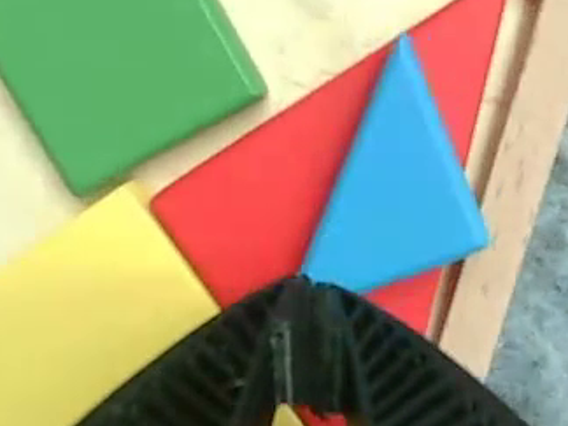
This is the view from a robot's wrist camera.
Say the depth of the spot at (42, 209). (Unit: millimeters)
138 mm
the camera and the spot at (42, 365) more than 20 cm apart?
No
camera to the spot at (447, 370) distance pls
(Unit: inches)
4.0 in
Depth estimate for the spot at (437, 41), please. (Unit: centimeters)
11.8 cm
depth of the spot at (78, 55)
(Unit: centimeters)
12.4 cm
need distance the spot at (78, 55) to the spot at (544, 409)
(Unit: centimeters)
10.0 cm
